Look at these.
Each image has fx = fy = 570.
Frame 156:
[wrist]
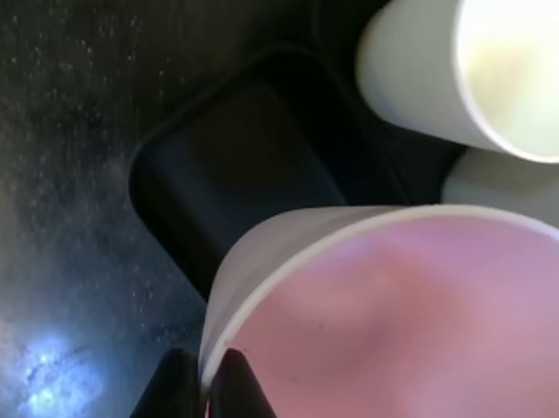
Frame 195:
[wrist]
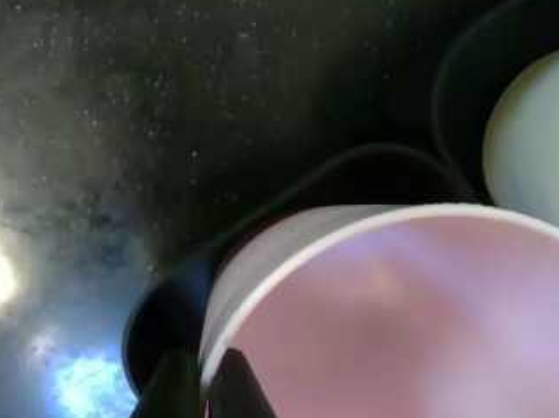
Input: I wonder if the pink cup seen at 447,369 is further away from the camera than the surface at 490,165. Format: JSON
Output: {"result": false}
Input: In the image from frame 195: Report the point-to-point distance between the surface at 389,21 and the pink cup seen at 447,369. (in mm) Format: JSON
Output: {"result_mm": 97}
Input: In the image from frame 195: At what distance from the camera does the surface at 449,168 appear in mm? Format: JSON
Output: {"result_mm": 182}
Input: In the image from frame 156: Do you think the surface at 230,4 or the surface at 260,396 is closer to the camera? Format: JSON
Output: {"result": "surface at 260,396"}
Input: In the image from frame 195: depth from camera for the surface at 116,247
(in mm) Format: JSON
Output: {"result_mm": 158}
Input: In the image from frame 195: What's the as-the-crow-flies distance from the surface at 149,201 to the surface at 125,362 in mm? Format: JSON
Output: {"result_mm": 49}
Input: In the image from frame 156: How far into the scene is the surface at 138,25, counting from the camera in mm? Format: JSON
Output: {"result_mm": 218}
